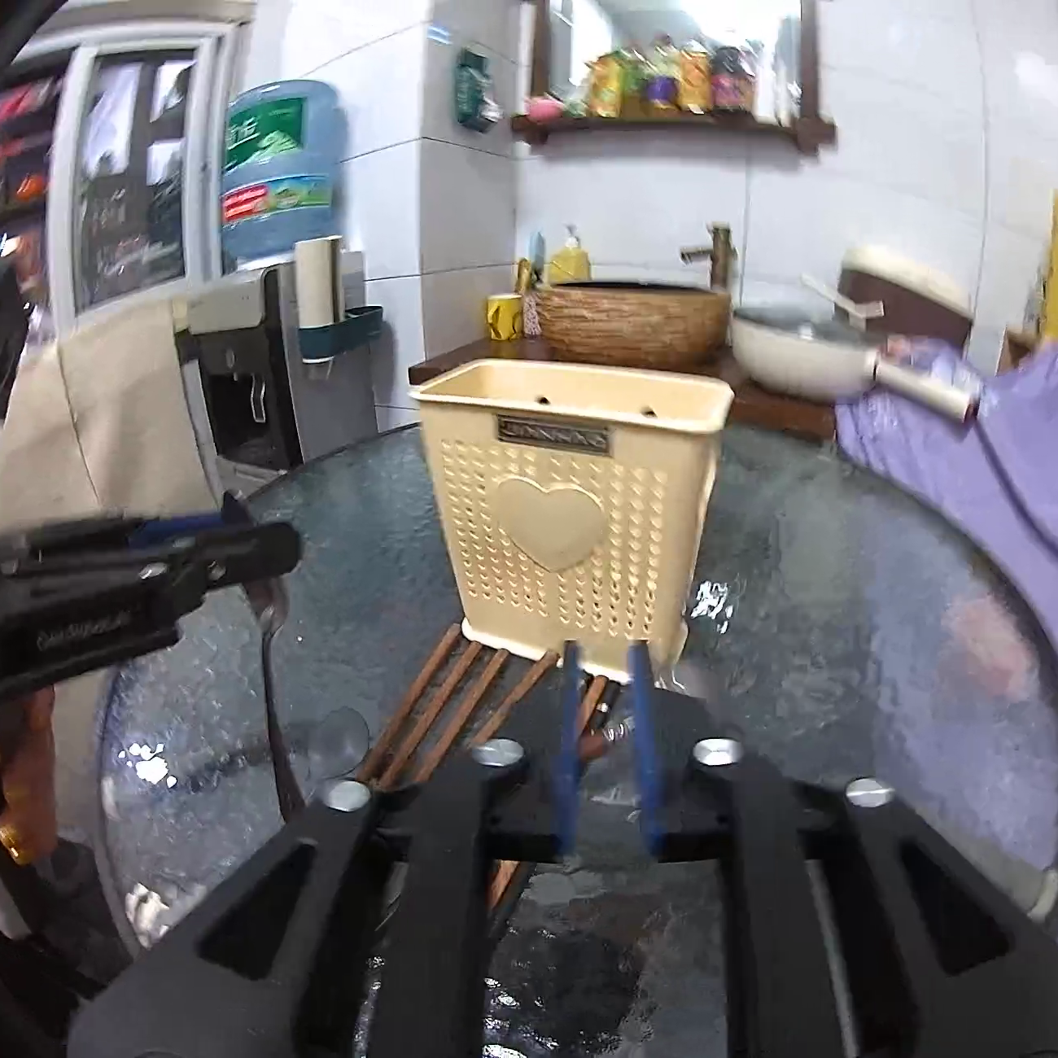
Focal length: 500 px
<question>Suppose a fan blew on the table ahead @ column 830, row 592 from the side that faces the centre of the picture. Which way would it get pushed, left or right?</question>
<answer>right</answer>
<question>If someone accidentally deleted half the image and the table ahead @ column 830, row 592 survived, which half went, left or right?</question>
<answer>left</answer>
